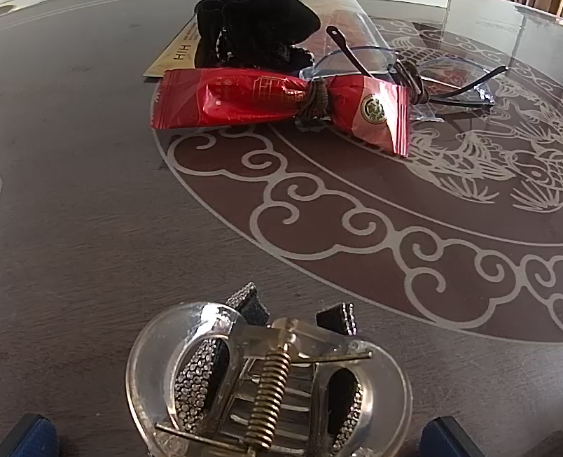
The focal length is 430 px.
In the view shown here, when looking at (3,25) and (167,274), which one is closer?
(167,274)

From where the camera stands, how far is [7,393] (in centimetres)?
12.2

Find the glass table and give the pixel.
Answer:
(80, 246)

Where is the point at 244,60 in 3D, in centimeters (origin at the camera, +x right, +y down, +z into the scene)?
(-1.9, -9.5, 22.8)

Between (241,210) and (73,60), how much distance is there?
233mm

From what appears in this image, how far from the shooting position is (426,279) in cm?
16.9

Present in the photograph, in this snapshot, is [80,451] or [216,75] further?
[216,75]

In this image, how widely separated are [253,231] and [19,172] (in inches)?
5.44

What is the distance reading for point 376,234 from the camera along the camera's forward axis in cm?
18.5

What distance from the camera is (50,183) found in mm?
201

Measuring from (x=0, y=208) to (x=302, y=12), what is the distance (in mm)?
195

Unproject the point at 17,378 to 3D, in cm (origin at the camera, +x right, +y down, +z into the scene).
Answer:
(-9.5, 5.2, 12.7)

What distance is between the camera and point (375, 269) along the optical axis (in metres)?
0.17

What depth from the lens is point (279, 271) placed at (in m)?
0.17

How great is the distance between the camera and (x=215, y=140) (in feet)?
0.75

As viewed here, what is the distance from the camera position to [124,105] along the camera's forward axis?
0.26 m

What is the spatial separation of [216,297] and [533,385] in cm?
12.9
